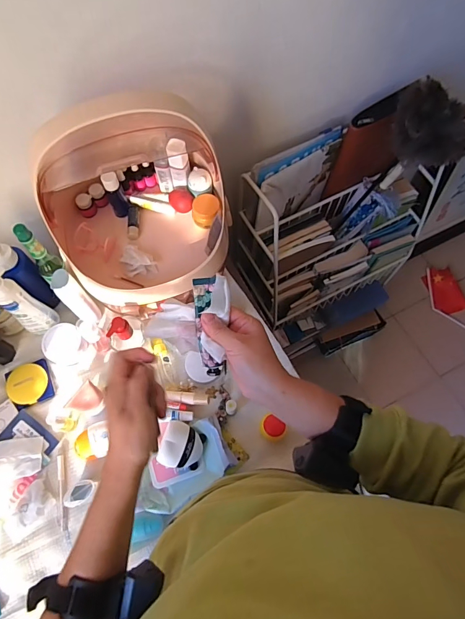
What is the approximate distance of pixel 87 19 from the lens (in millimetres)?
504

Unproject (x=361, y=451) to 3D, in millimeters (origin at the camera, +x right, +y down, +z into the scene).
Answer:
(135, 149, 395)

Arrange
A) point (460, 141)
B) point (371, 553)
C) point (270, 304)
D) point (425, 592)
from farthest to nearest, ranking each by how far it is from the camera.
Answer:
point (270, 304)
point (460, 141)
point (371, 553)
point (425, 592)

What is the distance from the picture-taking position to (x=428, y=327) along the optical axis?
1.556m

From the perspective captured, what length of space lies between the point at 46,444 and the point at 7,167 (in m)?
0.483

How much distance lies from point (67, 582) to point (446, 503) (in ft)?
1.193

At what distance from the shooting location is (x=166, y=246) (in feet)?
2.322

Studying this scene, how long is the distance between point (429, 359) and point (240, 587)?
1.472 meters

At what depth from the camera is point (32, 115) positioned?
0.558 m

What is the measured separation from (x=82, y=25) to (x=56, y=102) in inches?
4.30

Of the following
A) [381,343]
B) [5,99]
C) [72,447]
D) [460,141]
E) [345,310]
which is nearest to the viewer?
[5,99]

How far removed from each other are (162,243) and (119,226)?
8.8 centimetres

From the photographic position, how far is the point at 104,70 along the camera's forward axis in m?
0.557

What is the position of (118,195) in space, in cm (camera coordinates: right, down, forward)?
(-20.8, -20.7, 67.9)

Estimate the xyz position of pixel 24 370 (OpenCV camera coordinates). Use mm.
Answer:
(-401, 117, 697)

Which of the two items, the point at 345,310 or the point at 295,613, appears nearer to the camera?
the point at 295,613

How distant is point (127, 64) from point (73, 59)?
0.257 feet

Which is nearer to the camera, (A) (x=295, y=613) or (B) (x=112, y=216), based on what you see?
(A) (x=295, y=613)

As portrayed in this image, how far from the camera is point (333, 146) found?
87.0cm

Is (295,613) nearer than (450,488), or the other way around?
(295,613)

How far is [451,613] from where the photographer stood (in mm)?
209

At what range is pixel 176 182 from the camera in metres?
0.706

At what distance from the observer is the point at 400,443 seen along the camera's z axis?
39.1 cm
